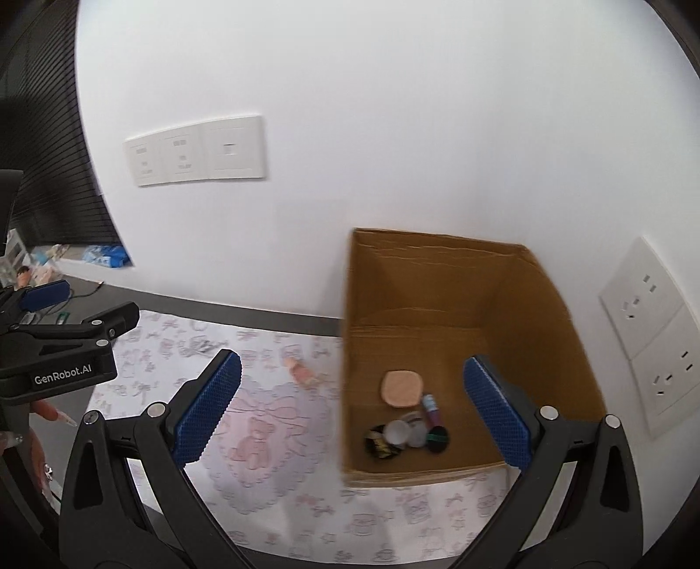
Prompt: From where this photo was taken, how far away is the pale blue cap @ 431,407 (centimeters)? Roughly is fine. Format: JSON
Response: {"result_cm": 38}

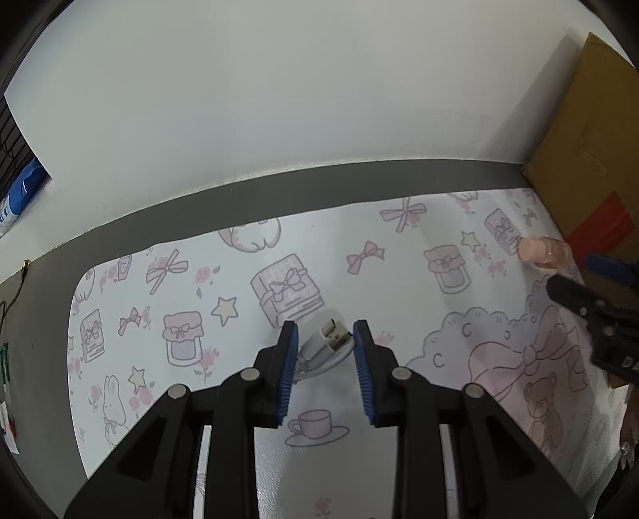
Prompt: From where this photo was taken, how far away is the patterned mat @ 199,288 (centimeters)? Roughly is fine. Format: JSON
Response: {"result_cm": 15}

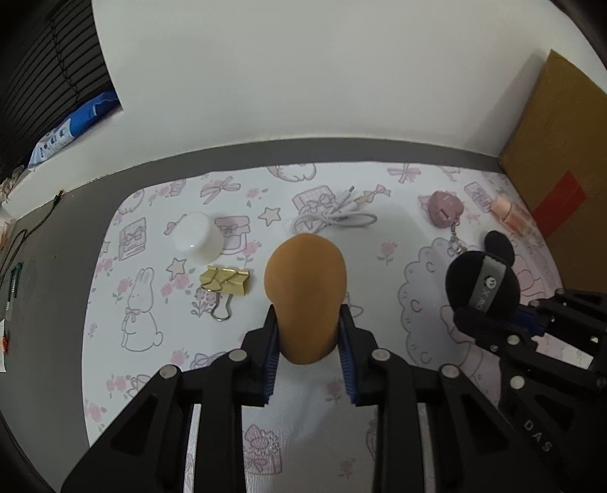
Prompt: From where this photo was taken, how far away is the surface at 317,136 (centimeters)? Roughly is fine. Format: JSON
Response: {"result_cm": 24}

